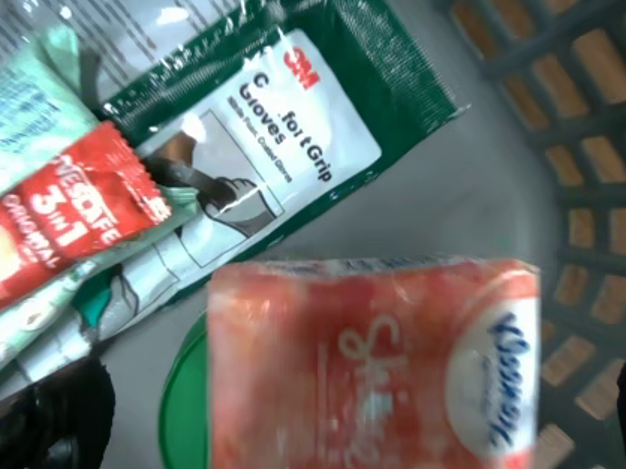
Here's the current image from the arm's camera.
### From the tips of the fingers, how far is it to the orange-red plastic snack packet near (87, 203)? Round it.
0.10 meters

